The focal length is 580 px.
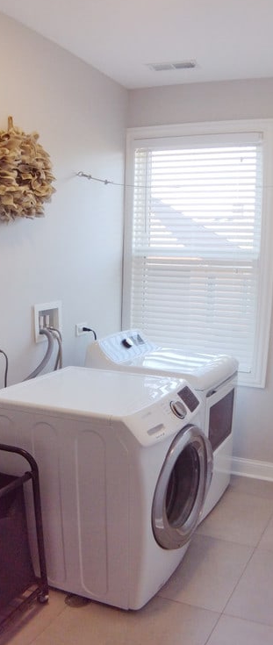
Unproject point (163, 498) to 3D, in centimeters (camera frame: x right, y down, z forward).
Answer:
(10, 67, 218)

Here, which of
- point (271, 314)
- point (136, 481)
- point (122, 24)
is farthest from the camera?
point (271, 314)

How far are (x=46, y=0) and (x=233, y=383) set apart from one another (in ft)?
6.57

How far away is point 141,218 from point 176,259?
347mm

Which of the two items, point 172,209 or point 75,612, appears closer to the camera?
point 75,612

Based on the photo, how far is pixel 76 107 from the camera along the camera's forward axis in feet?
10.2

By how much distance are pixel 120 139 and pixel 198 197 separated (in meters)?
0.61

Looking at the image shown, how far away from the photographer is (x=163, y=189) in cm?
365

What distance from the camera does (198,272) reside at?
362 cm

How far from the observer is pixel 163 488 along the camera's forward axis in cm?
215

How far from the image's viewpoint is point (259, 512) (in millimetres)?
3092

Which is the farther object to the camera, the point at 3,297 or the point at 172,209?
the point at 172,209

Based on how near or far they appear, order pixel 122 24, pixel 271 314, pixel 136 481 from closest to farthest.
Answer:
pixel 136 481 < pixel 122 24 < pixel 271 314

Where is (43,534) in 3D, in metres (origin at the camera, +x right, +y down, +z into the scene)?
(-0.37, 0.85, 2.26)

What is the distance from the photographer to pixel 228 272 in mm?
3538

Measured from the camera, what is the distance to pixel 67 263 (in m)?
3.09

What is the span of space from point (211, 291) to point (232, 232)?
14.8 inches

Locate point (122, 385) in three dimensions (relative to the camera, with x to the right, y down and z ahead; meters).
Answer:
(-0.06, 0.27, 2.46)

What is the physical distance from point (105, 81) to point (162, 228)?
0.90 m

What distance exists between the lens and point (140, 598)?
7.06ft

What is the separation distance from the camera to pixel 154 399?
223cm

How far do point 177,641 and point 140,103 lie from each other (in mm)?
2971

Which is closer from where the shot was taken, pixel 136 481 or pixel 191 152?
pixel 136 481
